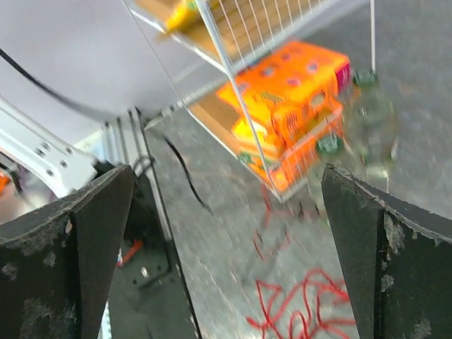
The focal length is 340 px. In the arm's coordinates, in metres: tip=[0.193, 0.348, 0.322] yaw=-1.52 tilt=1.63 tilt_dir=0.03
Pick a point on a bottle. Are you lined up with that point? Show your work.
Bottle: pixel (368, 110)
Where the gripper would land, going straight down: (323, 333)
Error right in the image ≈ 0.103 m
Error up in the image ≈ 0.183 m
Image right, in the arm's axes = (cos(yaw), sin(yaw)) = (cos(-1.52), sin(-1.52)) = (0.051, -0.999)
Image up, in the arm's axes = (-sin(yaw), cos(yaw)) = (0.999, 0.051)
Move = error right × image right + error up × image up = 0.103 × (0.051, -0.999) + 0.183 × (0.999, 0.051) = (0.188, -0.094) m
Goal = tip + move = (0.193, 0.348) + (0.188, -0.094) = (0.381, 0.254) m
Length of the move = √(0.188² + (-0.094)²) = 0.210 m
Lined up (within 0.02 m)? 0.210 ≥ 0.02, so no
